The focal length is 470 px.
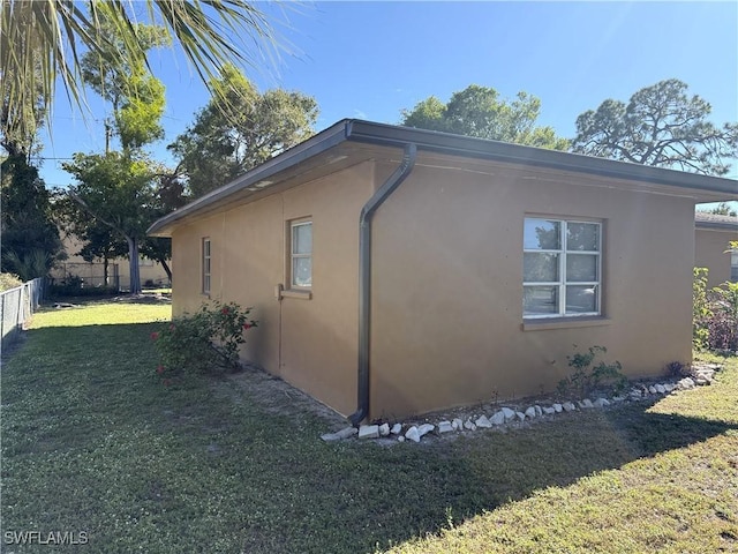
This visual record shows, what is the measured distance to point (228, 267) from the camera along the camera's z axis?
8.92 m

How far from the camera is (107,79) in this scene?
248cm

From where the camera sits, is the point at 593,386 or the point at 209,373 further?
the point at 209,373

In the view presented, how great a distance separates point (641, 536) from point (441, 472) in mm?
1364

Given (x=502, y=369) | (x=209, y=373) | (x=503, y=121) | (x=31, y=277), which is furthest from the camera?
(x=503, y=121)

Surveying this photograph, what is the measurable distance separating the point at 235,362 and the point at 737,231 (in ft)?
43.1

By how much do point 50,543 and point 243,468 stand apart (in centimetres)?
132

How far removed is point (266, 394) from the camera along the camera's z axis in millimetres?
5996

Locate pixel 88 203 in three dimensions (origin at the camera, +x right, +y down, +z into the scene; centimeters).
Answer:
(-1318, -344, 2191)

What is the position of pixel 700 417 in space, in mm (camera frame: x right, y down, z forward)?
(3533, 1493, 4973)

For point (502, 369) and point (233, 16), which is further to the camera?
point (502, 369)

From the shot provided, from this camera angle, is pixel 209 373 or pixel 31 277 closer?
pixel 209 373

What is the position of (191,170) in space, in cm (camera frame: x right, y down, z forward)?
(-868, -523, 2288)

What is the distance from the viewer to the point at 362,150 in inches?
166

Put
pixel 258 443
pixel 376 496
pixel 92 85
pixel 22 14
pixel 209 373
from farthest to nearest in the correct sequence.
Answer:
1. pixel 209 373
2. pixel 258 443
3. pixel 376 496
4. pixel 92 85
5. pixel 22 14

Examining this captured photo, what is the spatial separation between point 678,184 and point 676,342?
243cm

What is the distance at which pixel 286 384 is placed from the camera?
21.2ft

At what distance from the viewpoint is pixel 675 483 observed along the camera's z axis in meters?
3.51

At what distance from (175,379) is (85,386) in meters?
1.10

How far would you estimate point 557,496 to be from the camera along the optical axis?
3.31m

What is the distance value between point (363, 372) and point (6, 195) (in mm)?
24182

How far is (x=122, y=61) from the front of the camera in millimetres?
2283

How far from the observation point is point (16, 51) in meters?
2.04
